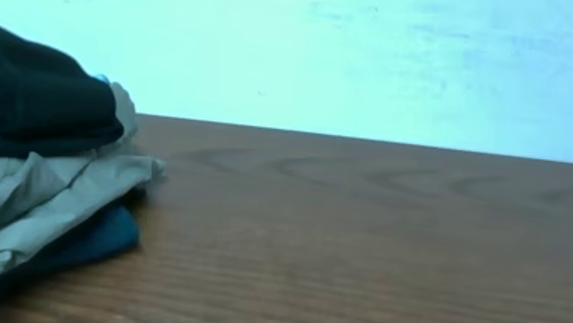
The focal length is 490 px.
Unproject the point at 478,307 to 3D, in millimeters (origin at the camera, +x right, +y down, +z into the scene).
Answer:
(146, 112, 380)

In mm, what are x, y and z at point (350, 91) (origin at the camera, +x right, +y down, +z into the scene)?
(77, -83, 617)

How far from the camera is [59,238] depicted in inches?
12.34

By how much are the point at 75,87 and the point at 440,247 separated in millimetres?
328

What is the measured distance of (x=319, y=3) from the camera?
57.3 cm

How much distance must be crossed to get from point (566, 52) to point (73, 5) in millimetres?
574

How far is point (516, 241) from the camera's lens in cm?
47.5

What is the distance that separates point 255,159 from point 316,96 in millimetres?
130

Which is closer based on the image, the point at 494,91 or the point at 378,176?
the point at 378,176

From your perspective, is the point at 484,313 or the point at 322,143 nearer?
the point at 484,313

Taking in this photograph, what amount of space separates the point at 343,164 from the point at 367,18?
168 millimetres

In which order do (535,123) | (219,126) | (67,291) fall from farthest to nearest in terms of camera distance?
(535,123) > (219,126) > (67,291)

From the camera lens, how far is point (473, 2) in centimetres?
58.4

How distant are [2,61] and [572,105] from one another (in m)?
0.632

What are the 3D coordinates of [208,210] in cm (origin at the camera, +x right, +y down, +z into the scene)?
(-7.1, 4.4, 43.9)

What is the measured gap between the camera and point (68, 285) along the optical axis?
0.327m

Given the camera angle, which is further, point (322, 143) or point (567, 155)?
point (567, 155)

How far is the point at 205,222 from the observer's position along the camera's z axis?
0.422 meters

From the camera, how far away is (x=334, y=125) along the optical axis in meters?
0.634

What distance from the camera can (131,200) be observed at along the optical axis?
0.432 m

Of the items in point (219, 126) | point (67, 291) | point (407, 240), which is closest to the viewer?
point (67, 291)

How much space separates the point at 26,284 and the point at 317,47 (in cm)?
40.8

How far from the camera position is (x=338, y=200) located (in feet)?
1.606
